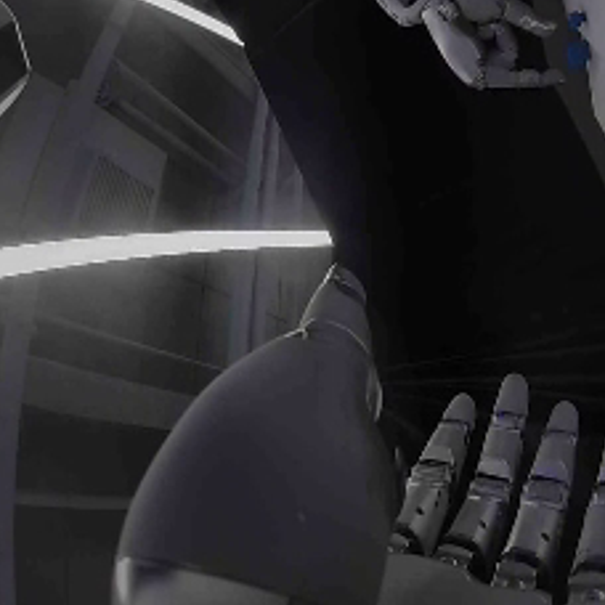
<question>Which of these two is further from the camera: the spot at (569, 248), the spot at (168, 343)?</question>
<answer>The spot at (168, 343)</answer>
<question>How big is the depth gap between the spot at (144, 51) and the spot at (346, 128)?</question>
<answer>Approx. 1.07 m</answer>
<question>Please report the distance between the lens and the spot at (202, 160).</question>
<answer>Approx. 2.80 m</answer>
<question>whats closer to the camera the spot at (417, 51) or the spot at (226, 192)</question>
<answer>The spot at (417, 51)</answer>
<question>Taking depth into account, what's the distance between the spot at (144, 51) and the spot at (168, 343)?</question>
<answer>Approx. 1.83 m</answer>
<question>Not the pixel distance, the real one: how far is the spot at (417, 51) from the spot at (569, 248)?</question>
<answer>Approx. 0.72 m</answer>
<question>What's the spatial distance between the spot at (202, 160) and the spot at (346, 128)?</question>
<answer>Approx. 1.70 m</answer>
